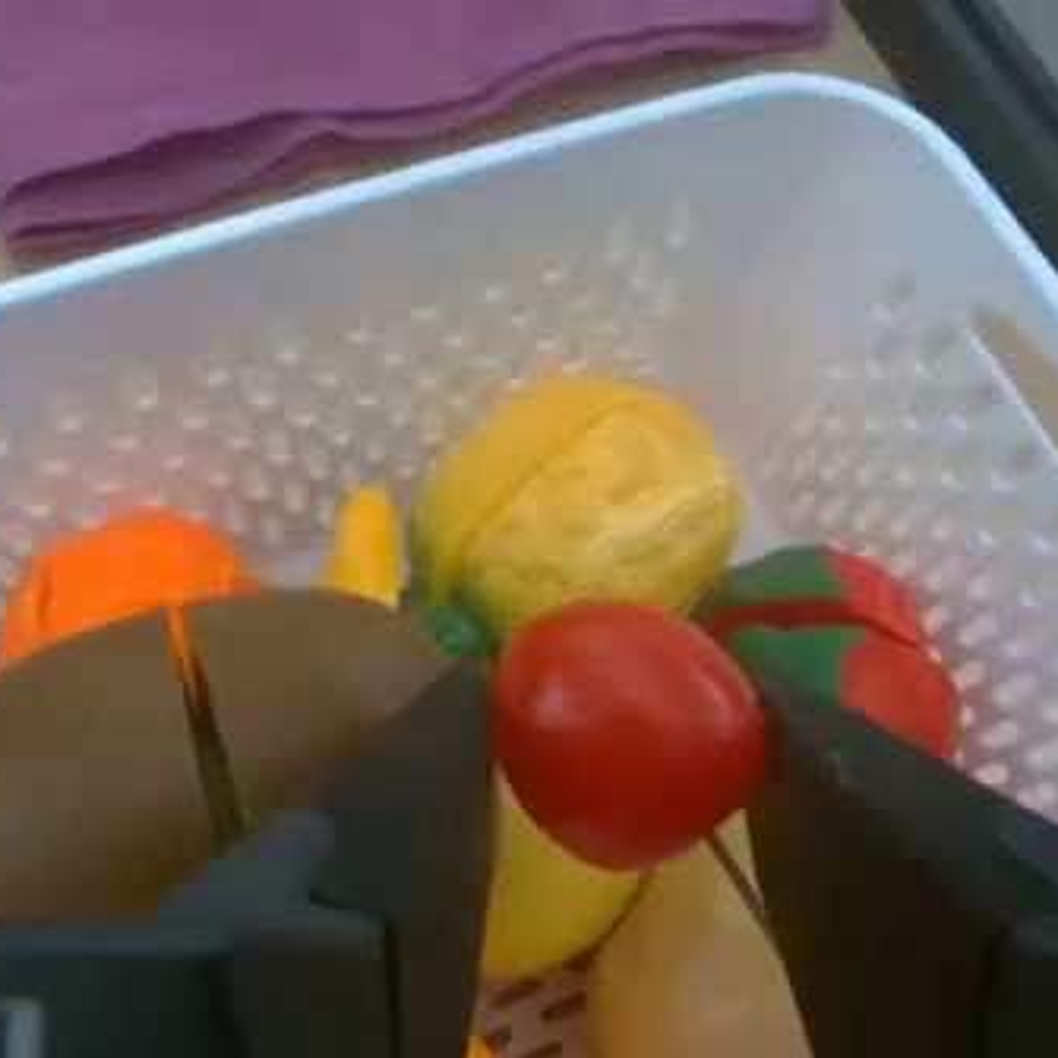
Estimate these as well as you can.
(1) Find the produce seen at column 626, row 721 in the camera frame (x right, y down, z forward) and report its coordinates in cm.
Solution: (1.1, 1.4, 9.3)
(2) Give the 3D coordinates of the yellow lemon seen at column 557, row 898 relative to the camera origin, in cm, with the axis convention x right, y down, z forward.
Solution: (0.7, 5.0, 15.3)
